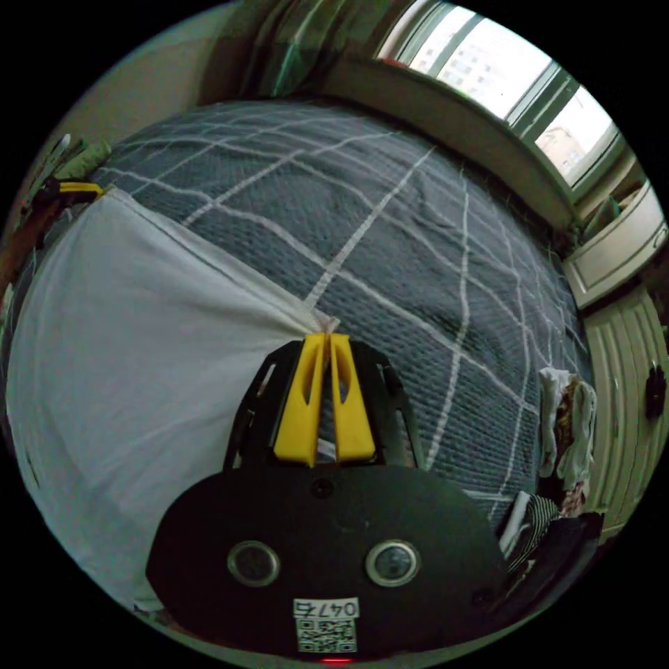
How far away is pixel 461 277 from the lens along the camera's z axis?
10.47 inches

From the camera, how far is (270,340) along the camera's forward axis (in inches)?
6.29

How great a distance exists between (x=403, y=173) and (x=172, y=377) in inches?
21.94

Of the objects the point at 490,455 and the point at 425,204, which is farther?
the point at 425,204

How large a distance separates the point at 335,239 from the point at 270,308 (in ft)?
0.385

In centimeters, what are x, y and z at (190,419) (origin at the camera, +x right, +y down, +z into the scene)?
(-11.3, 6.2, 12.1)

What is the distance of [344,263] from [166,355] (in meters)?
0.197

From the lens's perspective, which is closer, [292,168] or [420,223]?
[292,168]

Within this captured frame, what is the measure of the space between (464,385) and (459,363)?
27mm

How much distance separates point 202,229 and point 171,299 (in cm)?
8.9

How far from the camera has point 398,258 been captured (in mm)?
237

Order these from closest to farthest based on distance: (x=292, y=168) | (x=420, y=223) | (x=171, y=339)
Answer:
(x=171, y=339) → (x=292, y=168) → (x=420, y=223)

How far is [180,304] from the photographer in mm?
142

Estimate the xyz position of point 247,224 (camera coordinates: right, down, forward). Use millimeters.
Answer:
(-99, -128, 186)

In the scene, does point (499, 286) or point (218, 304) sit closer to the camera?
point (218, 304)

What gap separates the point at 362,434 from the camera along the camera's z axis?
6.5 centimetres

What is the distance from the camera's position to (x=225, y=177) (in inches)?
7.94

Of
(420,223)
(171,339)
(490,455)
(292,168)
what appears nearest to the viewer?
(171,339)

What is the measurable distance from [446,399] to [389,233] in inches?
9.00

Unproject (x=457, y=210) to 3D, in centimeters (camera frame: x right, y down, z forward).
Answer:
(29.6, -31.2, 36.3)

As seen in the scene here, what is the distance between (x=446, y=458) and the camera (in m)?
0.165

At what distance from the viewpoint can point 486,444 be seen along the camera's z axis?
182 millimetres

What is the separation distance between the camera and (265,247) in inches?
7.23
